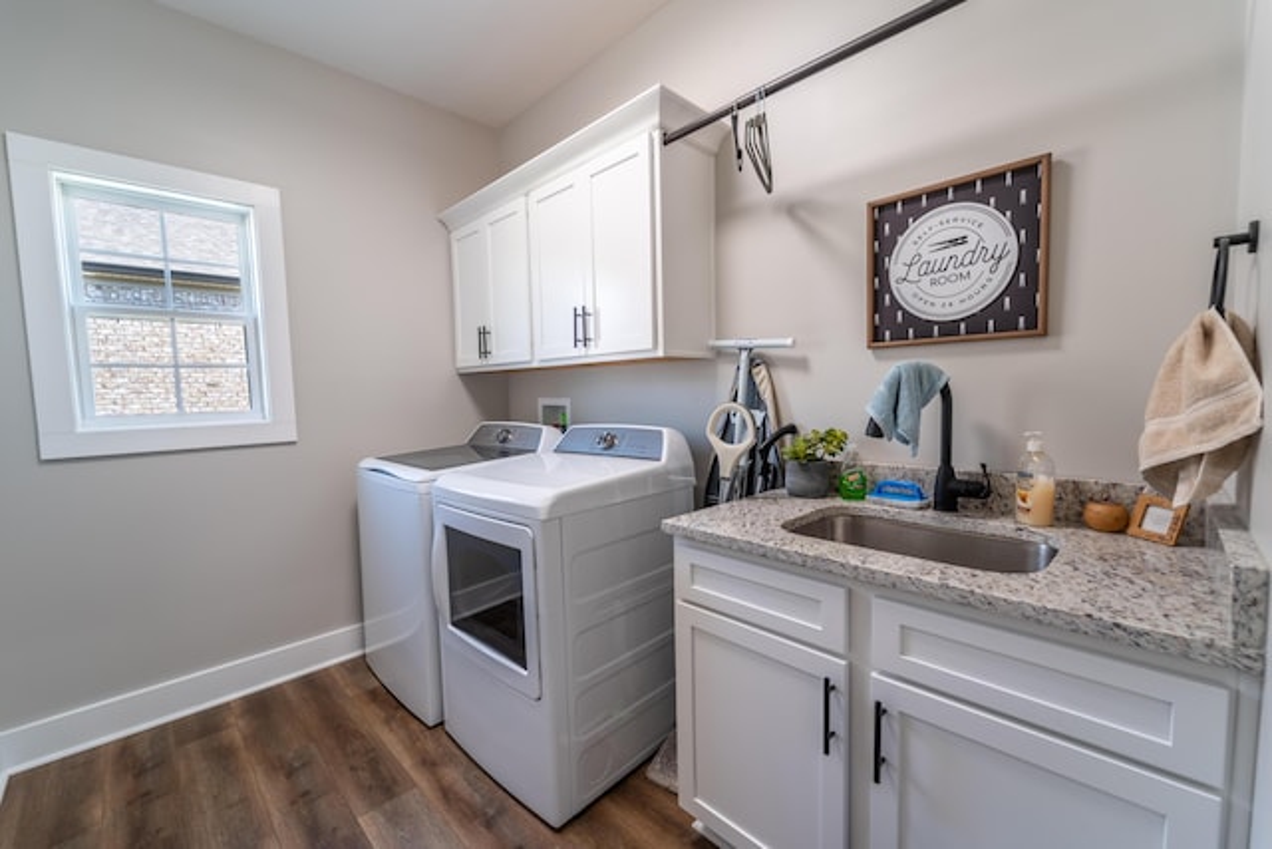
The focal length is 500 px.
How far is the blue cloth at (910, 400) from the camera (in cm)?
134.0
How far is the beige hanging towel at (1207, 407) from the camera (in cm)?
85.0
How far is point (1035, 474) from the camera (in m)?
1.232
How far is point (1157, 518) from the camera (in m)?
1.083
